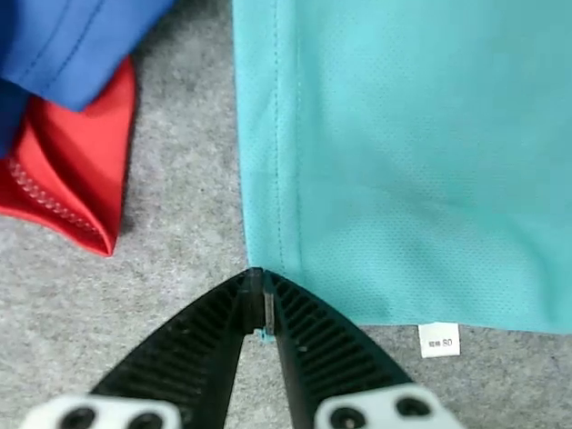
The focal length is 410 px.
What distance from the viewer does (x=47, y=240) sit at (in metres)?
0.153

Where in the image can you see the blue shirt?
[69,32]

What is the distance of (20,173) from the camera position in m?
0.130

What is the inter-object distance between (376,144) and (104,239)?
0.307 ft

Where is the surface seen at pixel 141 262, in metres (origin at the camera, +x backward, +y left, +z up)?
(-0.157, 0.055, -0.018)

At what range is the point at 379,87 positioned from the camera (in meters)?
0.131

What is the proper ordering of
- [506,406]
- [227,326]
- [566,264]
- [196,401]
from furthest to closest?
[506,406], [566,264], [227,326], [196,401]

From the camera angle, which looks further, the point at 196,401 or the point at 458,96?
the point at 458,96

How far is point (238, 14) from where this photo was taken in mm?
119

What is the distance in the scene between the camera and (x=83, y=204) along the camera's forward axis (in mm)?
130

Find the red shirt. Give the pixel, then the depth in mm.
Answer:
(65,176), 133 mm

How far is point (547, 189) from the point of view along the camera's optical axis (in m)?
0.146

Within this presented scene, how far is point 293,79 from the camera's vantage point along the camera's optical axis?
0.127m

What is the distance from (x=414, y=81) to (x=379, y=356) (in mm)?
85

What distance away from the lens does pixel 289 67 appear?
126 millimetres

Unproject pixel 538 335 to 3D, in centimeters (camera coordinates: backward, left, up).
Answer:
(-17.4, -10.5, -5.0)

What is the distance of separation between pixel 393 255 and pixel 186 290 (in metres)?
0.080

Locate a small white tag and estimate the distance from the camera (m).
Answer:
[440,341], 0.175 m

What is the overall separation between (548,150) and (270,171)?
0.306 ft

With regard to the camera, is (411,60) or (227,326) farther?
(411,60)
